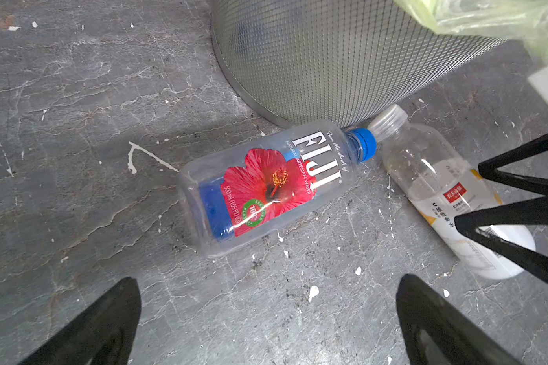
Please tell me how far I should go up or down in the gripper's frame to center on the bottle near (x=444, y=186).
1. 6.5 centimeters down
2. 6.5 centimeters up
1
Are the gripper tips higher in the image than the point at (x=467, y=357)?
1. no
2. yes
2
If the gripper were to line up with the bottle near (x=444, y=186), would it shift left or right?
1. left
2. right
2
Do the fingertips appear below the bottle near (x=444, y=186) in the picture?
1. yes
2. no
1
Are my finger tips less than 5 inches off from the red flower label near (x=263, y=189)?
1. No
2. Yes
2
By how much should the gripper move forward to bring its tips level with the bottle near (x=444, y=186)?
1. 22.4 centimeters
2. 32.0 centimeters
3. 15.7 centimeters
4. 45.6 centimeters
3
